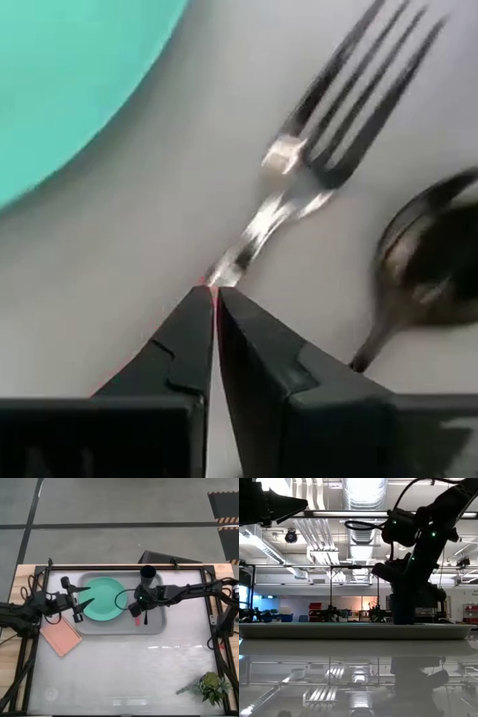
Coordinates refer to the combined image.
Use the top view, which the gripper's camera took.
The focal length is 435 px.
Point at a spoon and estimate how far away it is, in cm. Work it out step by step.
Location: (461, 250)
Endpoints: (421, 194), (475, 322)
Span in the image = √((475 − 421)² + (322 − 194)²) = 139 px
Actual span ≈ 3.7 cm
Depth = focal length × actual span ÷ span in the image = 435 × 3.7 ÷ 139 = 11.6 cm
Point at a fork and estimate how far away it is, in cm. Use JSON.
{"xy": [300, 190], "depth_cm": 13.0}
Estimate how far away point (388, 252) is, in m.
0.12
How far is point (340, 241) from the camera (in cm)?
12.6
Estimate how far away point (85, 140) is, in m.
0.14
